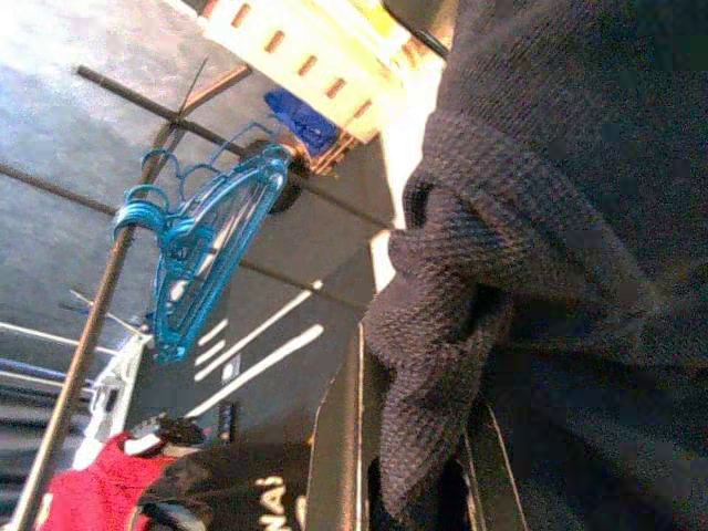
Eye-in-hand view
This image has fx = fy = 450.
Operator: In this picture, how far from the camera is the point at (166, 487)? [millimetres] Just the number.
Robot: 580
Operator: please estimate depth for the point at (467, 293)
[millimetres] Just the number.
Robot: 61
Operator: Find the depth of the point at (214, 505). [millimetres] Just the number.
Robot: 574
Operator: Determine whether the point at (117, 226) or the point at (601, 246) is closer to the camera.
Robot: point at (601, 246)
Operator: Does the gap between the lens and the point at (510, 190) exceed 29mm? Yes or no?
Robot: yes
